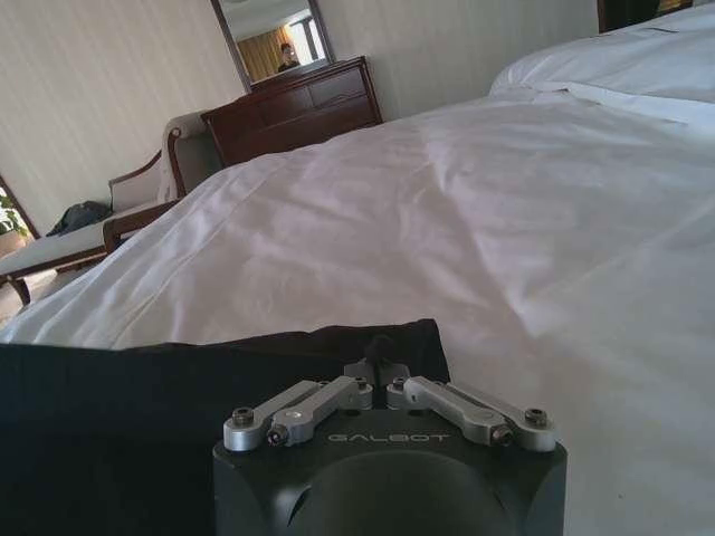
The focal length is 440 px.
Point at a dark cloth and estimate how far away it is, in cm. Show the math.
Location: (87, 212)
Endpoints: (55, 225), (107, 205)
Apparent size = √((107 - 55)² + (225 - 205)²) = 56 px
Real size ≈ 43.6 cm
Distance from the camera = focal length × real size / apparent size = 440 × 43.6 / 56 = 342.6 cm
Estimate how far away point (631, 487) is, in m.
0.176
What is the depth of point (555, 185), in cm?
48.9
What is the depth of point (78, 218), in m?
3.472
